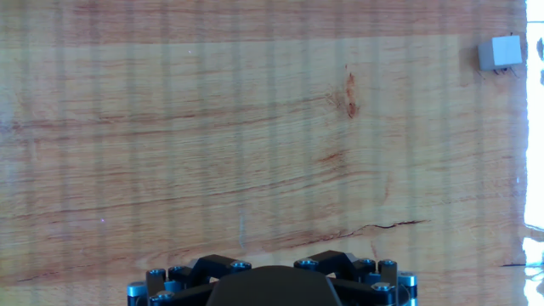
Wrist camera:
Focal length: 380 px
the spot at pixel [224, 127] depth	443mm
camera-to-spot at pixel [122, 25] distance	440mm
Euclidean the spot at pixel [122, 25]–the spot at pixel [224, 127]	164mm
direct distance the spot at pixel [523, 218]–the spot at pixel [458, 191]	83mm
